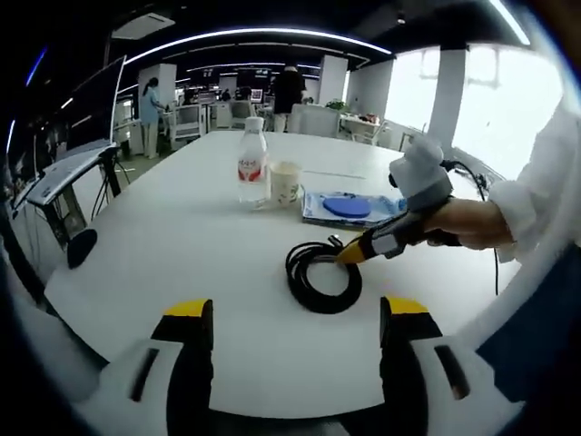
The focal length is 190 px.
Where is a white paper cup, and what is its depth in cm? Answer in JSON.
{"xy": [285, 173], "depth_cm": 37.1}
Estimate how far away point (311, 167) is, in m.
0.607
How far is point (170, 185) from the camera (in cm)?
43.0
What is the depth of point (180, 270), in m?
0.232
